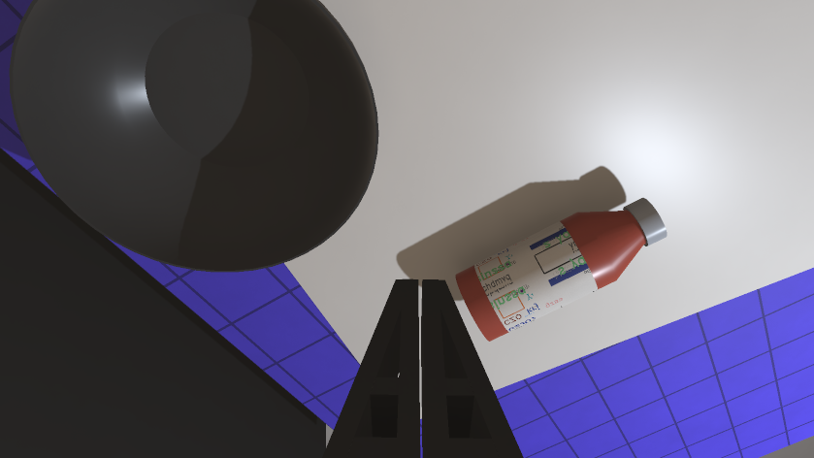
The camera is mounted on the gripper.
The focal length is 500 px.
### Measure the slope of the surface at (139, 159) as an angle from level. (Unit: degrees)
44

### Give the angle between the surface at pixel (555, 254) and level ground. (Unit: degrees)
58

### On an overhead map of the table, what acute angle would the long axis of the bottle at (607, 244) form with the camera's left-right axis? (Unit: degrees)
29

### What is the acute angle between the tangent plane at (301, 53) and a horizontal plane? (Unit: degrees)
37

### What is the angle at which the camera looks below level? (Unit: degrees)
57

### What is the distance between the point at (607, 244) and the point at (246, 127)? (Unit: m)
0.229

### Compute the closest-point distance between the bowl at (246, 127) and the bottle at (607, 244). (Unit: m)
0.108

